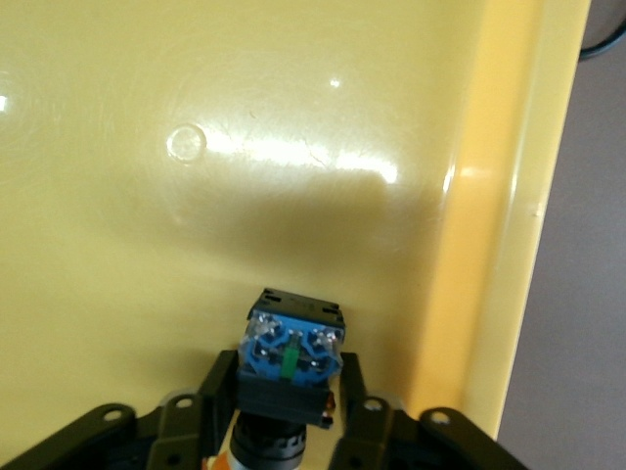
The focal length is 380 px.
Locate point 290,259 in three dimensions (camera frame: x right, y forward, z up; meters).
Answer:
(-0.010, 0.158, -0.010)

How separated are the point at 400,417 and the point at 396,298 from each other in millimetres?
53

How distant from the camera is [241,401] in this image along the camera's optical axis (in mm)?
128

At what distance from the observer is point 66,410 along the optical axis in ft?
0.55

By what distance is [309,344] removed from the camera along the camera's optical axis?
0.427 ft

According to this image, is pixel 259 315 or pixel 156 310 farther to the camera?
pixel 156 310

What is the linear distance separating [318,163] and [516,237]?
0.08 m

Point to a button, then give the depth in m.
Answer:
(291, 351), 0.128 m

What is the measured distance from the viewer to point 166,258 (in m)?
0.16

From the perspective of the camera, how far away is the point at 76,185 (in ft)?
0.51

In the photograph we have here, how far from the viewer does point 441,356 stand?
0.515 ft

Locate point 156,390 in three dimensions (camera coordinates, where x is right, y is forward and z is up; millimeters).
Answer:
(-70, 166, -68)

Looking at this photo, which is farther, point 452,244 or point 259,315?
point 452,244

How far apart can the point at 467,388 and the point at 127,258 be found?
14.7 cm

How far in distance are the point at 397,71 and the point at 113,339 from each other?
0.16m

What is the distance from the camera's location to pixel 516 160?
13.6cm

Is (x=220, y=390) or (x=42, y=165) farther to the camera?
(x=42, y=165)

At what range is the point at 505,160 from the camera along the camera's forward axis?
13.9 centimetres
